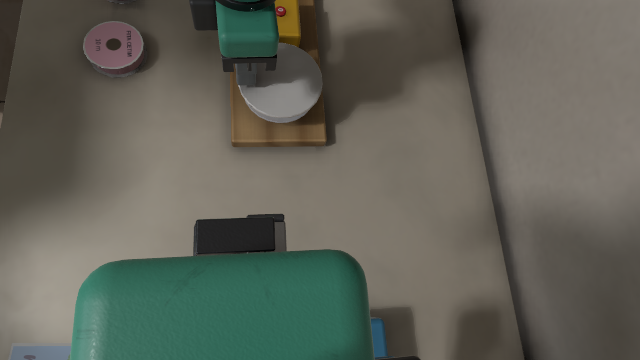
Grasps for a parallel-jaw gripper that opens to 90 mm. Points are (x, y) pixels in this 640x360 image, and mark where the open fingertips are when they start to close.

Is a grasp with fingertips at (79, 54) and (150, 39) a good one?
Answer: Yes

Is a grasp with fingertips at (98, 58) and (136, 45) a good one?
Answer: No

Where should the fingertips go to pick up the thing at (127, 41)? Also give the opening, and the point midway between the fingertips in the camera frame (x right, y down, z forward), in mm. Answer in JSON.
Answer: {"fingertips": [[81, 64], [151, 40]], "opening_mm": 90, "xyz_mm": [-259, -164, 506]}

